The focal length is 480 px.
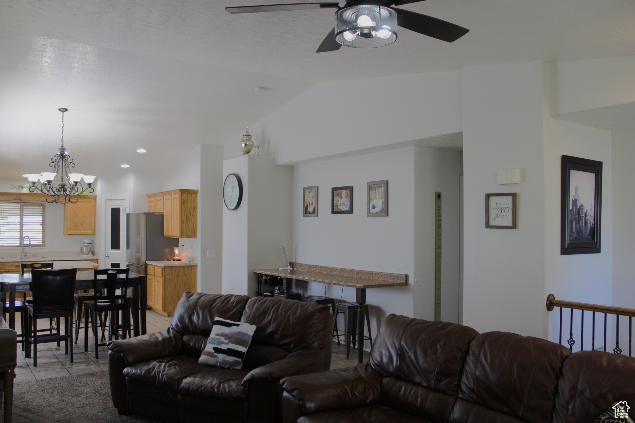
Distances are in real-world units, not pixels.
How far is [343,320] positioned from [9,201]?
7.54m

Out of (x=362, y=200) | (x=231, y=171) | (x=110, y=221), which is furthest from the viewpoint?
(x=110, y=221)

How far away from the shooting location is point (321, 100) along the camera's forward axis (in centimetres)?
602

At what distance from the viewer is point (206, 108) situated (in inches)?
259

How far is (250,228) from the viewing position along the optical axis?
6.54 m

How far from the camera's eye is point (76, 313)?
630 centimetres

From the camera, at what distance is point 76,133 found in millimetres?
7094

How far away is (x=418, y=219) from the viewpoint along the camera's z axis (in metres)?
5.16

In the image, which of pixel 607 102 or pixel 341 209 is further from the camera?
pixel 341 209

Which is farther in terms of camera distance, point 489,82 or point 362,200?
point 362,200

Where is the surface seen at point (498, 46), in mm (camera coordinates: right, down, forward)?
(1352, -1238, 3564)

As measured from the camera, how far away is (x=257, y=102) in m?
6.47

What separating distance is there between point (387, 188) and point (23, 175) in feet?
19.8

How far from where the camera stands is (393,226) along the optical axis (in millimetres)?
5363

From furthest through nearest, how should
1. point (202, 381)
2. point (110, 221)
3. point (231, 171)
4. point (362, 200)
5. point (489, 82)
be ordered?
1. point (110, 221)
2. point (231, 171)
3. point (362, 200)
4. point (489, 82)
5. point (202, 381)

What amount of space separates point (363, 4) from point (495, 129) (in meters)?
2.23

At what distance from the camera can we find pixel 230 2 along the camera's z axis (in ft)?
10.8

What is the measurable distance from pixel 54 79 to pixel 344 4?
3857 mm

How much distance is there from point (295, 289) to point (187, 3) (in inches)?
170

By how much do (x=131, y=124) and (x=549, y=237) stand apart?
18.9 ft

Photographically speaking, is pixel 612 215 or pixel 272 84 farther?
pixel 272 84

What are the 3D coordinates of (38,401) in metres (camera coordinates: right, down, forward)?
(-2.25, 1.53, 3.85)

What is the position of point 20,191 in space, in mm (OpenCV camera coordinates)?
(-6006, -414, 9656)
